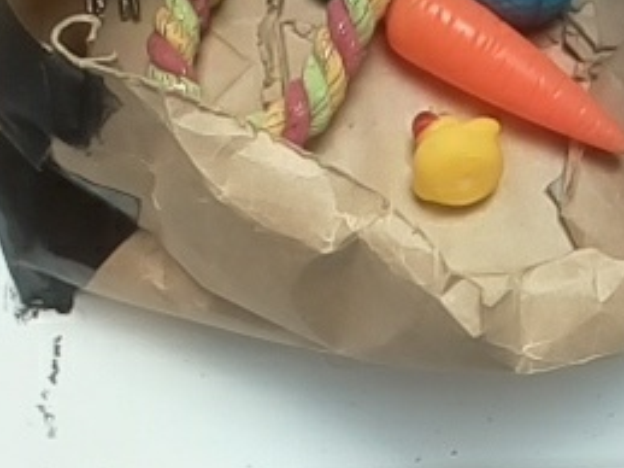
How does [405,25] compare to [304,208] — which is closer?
[304,208]

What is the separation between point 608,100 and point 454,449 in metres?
0.139

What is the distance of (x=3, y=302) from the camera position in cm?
29.0

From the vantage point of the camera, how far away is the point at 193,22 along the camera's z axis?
29.7 cm

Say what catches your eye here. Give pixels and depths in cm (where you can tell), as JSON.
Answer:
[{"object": "white lid", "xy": [372, 447], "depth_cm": 27.3}, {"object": "orange carrot", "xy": [504, 68], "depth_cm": 28.4}, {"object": "yellow duck", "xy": [458, 160], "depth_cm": 27.9}, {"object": "brown paper-lined basket", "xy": [302, 240]}]

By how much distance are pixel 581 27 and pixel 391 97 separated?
0.245ft

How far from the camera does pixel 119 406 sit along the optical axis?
0.280m

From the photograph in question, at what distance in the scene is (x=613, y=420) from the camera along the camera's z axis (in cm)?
27.1

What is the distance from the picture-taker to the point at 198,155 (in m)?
0.187

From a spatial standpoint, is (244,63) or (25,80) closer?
(25,80)

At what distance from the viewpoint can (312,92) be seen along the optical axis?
28.0 centimetres

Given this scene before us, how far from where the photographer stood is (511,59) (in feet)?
0.930

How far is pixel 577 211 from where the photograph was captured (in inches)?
11.36

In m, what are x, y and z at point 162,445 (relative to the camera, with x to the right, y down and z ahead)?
(-0.053, 0.074, 0.276)

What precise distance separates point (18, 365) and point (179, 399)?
6.1 cm

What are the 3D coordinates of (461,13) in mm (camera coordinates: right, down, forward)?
(51, -75, 286)
